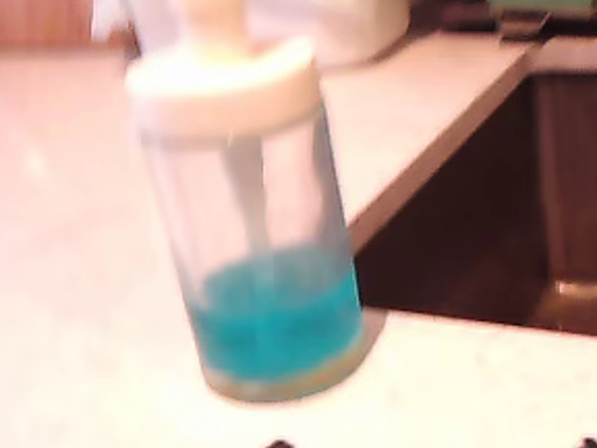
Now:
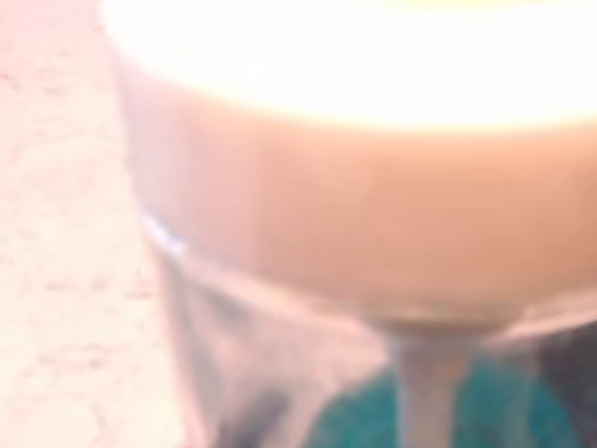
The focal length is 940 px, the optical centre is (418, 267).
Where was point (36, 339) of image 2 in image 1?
[58, 317]
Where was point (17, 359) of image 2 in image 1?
[52, 325]
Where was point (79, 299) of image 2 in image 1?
[73, 298]
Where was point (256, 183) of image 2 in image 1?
[196, 120]
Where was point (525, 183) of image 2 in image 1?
[262, 105]
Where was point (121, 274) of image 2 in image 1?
[91, 284]
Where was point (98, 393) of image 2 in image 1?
[103, 326]
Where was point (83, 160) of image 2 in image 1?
[42, 245]
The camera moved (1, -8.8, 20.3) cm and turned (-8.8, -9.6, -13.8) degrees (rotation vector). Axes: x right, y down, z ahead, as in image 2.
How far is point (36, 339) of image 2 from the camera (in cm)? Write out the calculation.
Same point in image 1: (58, 317)
Lens distortion: small
With the camera's turn undone = (58, 317) rotated by (8.8, 9.6, 13.8) degrees = (241, 109)
Parallax in y = 109 - 339 = -230 px
Pixels from centre = 109 - 267 = -158 px
Depth = (focal length * move down - pixels from centre * move ahead) / parallax = (940 * (-8.8) - (-158) * 20.3) / (-230) = (-8272 - (-3207.4)) / (-230) = -5064.6 / (-230) = 22.0 cm
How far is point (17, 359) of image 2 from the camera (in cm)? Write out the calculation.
Same point in image 1: (52, 325)
Lens distortion: small
With the camera's turn undone = (52, 325) rotated by (8.8, 9.6, 13.8) degrees = (234, 115)
Parallax in y = 115 - 359 = -244 px
Pixels from centre = 115 - 267 = -152 px
Depth = (focal length * move down - pixels from centre * move ahead) / parallax = (940 * (-8.8) - (-152) * 20.3) / (-244) = (-8272 - (-3085.6)) / (-244) = -5186.4 / (-244) = 21.3 cm
